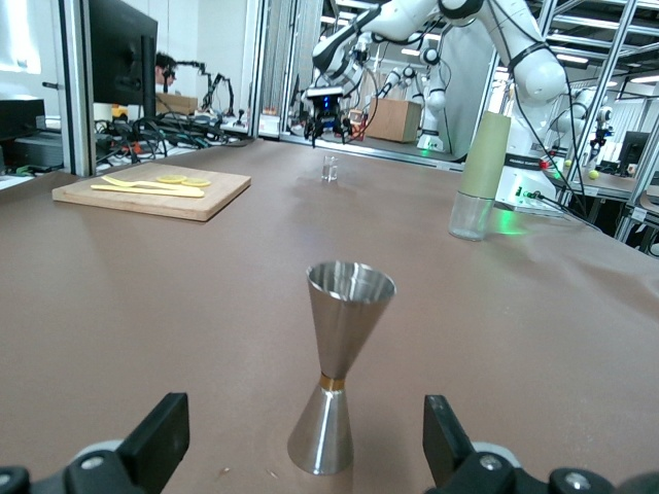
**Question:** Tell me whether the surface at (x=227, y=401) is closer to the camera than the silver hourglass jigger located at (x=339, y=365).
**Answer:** no

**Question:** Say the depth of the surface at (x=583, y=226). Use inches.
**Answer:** 41.9 inches

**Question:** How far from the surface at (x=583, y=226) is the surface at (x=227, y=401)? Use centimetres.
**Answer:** 110.1 centimetres

